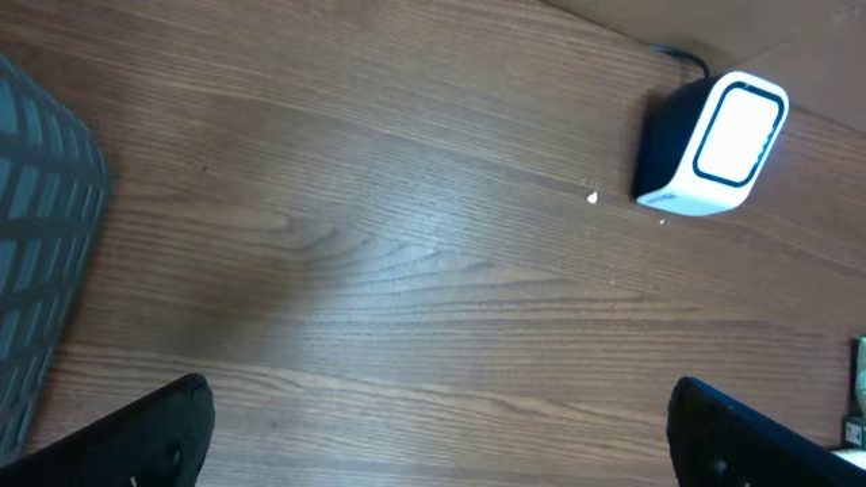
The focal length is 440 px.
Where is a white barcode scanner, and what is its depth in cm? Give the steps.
Position in the image: (711, 133)
Endpoints: (671, 211), (739, 71)
Apparent span = √((739 − 671)² + (211 − 71)²) = 156 px
Physical span ≈ 13.7 cm
Distance = focal length × physical span / apparent span = 440 × 13.7 / 156 = 38.6 cm
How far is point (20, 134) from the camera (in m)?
0.19
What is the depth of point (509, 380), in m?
0.42
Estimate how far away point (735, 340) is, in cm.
49.7
